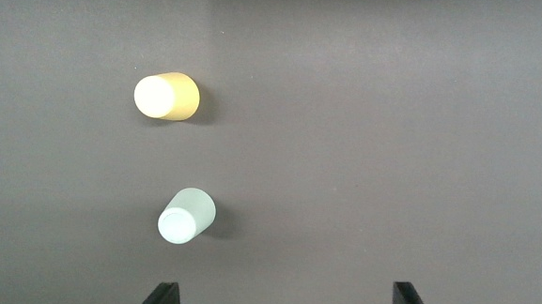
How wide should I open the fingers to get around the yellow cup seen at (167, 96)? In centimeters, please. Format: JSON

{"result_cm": 6.5}

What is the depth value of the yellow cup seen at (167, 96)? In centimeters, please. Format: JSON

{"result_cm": 49.6}

